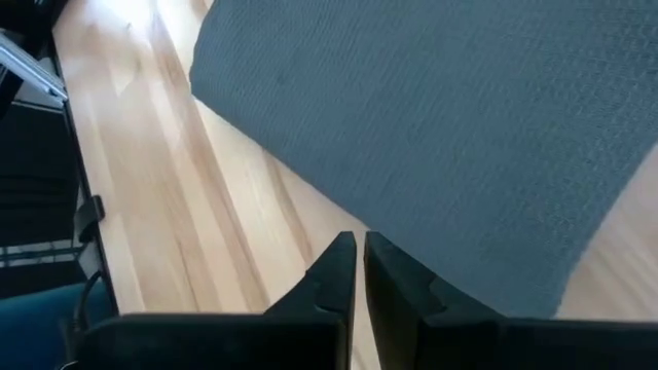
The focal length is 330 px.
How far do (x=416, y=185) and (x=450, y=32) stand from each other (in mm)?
75

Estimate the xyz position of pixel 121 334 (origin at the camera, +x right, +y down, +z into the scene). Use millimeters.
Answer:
(-22, 16, 35)

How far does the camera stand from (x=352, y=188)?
0.185 m

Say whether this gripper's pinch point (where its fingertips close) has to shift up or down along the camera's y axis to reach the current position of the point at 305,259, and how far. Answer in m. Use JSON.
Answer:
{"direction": "down", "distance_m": 0.026}

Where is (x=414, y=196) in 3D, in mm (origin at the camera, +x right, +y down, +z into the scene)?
(43, 5, 166)

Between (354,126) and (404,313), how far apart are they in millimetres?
132

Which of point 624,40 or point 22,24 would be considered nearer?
point 624,40

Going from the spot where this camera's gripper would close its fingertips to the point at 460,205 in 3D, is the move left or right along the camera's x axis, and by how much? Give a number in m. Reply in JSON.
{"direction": "right", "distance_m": 0.051}

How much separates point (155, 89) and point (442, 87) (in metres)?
0.254

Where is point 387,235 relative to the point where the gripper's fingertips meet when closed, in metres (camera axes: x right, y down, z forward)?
(0.020, 0.006, 0.064)

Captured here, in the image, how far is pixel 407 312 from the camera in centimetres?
6.5

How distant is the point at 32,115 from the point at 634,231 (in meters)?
2.515

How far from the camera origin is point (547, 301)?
135 millimetres

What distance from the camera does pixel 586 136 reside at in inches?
5.15

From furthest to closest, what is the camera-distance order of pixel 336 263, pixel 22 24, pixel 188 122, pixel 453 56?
pixel 22 24, pixel 188 122, pixel 453 56, pixel 336 263

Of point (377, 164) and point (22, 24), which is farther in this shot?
point (22, 24)

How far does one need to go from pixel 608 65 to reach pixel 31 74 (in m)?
0.532

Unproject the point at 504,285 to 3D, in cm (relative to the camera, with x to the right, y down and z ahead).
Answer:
(7.6, 4.2, 14.3)

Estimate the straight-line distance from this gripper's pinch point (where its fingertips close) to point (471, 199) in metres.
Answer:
0.071

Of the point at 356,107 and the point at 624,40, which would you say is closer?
the point at 624,40

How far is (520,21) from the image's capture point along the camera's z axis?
0.471 feet

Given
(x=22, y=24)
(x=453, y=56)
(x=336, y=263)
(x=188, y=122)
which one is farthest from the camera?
(x=22, y=24)

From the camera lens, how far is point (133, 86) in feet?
1.043

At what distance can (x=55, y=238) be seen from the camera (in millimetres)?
2076

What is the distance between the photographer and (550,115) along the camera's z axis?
0.137 m

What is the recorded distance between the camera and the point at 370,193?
0.179 meters

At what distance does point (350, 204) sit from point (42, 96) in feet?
1.423
